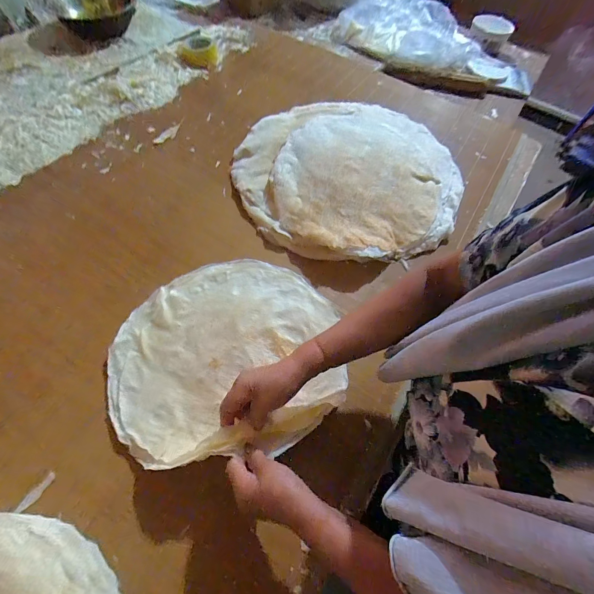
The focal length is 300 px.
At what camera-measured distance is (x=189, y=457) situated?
1.229 feet

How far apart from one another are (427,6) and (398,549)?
61.98 inches

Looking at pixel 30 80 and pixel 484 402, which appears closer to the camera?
pixel 484 402

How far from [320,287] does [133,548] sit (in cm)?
46.8

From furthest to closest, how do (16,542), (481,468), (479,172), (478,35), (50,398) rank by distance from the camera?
1. (478,35)
2. (479,172)
3. (50,398)
4. (16,542)
5. (481,468)

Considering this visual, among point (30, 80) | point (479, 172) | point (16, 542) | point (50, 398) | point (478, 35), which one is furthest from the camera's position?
point (478, 35)

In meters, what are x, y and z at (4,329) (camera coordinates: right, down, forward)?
(-0.484, 0.054, 0.496)

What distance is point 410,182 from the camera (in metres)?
0.649

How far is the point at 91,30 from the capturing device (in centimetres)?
96.8

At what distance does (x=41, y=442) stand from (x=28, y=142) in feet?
2.252

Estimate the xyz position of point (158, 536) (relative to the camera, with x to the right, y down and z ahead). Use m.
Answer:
(-0.183, 0.317, 0.396)

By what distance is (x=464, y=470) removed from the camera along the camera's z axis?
0.227 metres

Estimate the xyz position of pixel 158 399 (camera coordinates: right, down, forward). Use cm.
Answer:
(-21.3, 15.8, 46.0)

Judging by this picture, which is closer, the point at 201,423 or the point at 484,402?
the point at 484,402

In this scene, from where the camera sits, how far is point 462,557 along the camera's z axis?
0.608 feet

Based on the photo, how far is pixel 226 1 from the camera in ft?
4.304

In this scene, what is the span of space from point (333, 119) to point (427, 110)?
340 millimetres

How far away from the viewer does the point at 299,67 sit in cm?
86.5

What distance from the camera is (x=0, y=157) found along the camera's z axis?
675 mm

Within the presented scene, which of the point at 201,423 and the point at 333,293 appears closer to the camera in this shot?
the point at 201,423

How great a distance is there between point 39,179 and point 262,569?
876 millimetres

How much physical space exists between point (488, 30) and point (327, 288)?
4.322 ft

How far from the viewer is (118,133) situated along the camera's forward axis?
0.776 metres
